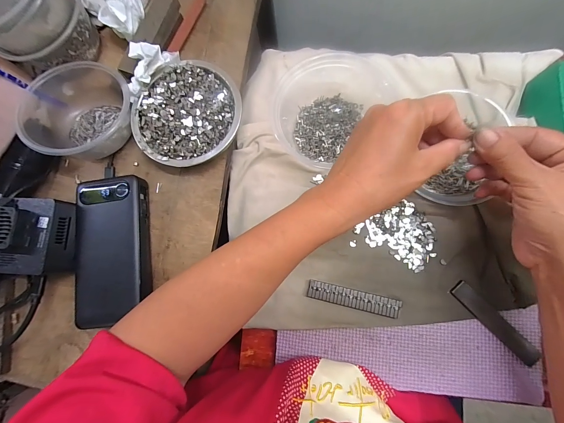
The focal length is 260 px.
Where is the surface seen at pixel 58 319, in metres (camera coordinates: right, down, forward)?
(-0.253, 0.122, 0.298)

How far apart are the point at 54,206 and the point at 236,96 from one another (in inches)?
8.69

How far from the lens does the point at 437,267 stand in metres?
0.29

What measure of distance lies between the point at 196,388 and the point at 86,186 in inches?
9.57

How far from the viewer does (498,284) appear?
10.86 inches

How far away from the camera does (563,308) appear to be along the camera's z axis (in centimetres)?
18.8

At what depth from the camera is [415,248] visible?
0.963ft

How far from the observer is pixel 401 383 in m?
0.28

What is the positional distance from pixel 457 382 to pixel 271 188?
28.7 cm

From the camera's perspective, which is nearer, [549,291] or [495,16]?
[549,291]

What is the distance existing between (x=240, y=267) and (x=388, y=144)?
13.5 cm

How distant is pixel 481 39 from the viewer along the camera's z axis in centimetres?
48.8

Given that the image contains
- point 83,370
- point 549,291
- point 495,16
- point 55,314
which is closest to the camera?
point 83,370

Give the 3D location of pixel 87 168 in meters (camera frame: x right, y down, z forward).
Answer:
(-0.242, -0.053, 0.328)

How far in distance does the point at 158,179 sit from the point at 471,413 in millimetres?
1249

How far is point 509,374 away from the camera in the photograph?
267mm

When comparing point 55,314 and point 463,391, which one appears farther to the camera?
point 55,314

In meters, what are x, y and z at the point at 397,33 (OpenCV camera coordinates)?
(0.211, -0.324, 0.479)

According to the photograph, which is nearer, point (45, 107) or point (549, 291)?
point (549, 291)

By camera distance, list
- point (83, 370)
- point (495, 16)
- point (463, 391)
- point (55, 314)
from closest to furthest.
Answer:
point (83, 370) < point (463, 391) < point (55, 314) < point (495, 16)

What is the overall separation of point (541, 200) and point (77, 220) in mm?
416

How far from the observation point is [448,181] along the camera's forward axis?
0.917 feet

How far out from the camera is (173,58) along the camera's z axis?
12.28 inches
